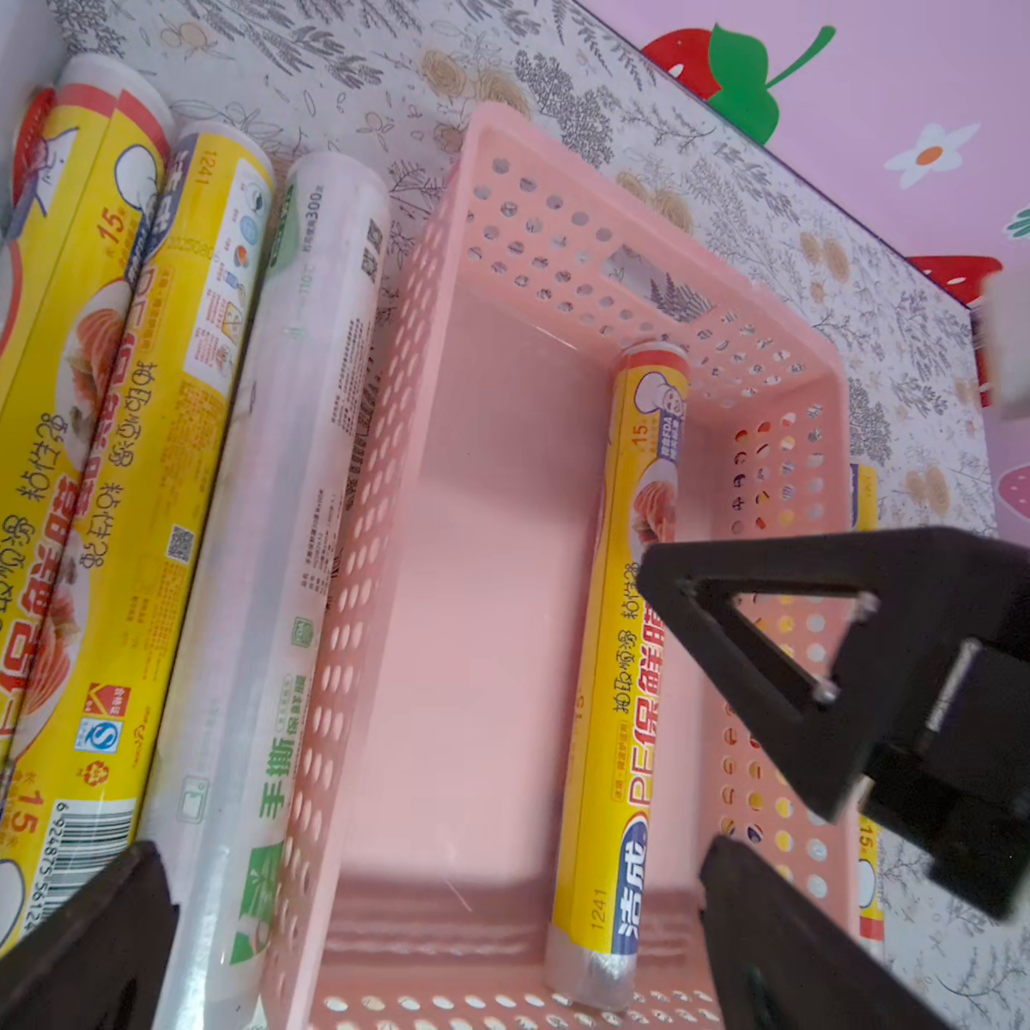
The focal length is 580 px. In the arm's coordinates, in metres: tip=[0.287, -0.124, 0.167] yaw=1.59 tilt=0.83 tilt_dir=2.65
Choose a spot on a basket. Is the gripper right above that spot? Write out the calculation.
Basket: at (381, 536)
Going straight down, the gripper lands at: (288, 770)
Offset right in the picture ≈ 0.018 m
Offset up in the picture ≈ 0.070 m
Picture right, in the arm's axes = (cos(yaw), sin(yaw)) = (cos(1.59), sin(1.59)) = (-0.019, 1.000)
Picture up, in the arm's axes = (-sin(yaw), cos(yaw)) = (-1.000, -0.019)
Move = offset right * picture right + offset up * picture up = 0.018 * (-0.019, 1.000) + 0.070 * (-1.000, -0.019) = (-0.070, 0.017) m
New position = tip + move = (0.287, -0.124) + (-0.070, 0.017) = (0.217, -0.107) m
Length of the move = sqrt((-0.070)^2 + 0.017^2) = 0.072 m
Lined up (within 0.02 m)? 0.072 >= 0.02, so no
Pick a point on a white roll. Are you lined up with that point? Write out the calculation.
White roll: at (276, 536)
Going straight down, the gripper lands at: (288, 770)
Offset right in the picture ≈ -0.010 m
Offset up in the picture ≈ 0.073 m
Picture right, in the arm's axes = (cos(yaw), sin(yaw)) = (cos(1.59), sin(1.59)) = (-0.019, 1.000)
Picture up, in the arm's axes = (-sin(yaw), cos(yaw)) = (-1.000, -0.019)
Move = offset right * picture right + offset up * picture up = -0.010 * (-0.019, 1.000) + 0.073 * (-1.000, -0.019) = (-0.073, -0.011) m
New position = tip + move = (0.287, -0.124) + (-0.073, -0.011) = (0.214, -0.135) m
Length of the move = sqrt((-0.073)^2 + (-0.011)^2) = 0.074 m
Lined up (within 0.02 m)? 0.074 >= 0.02, so no
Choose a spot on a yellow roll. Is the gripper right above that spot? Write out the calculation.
Yellow roll: at (616, 712)
Going straight down, the gripper lands at: (288, 770)
Offset right in the picture ≈ 0.153 m
Offset up in the picture ≈ 0.012 m
Picture right, in the arm's axes = (cos(yaw), sin(yaw)) = (cos(1.59), sin(1.59)) = (-0.019, 1.000)
Picture up, in the arm's axes = (-sin(yaw), cos(yaw)) = (-1.000, -0.019)
Move = offset right * picture right + offset up * picture up = 0.153 * (-0.019, 1.000) + 0.012 * (-1.000, -0.019) = (-0.015, 0.153) m
New position = tip + move = (0.287, -0.124) + (-0.015, 0.153) = (0.272, 0.029) m
Length of the move = sqrt((-0.015)^2 + 0.153^2) = 0.154 m
Lined up (within 0.02 m)? 0.154 >= 0.02, so no
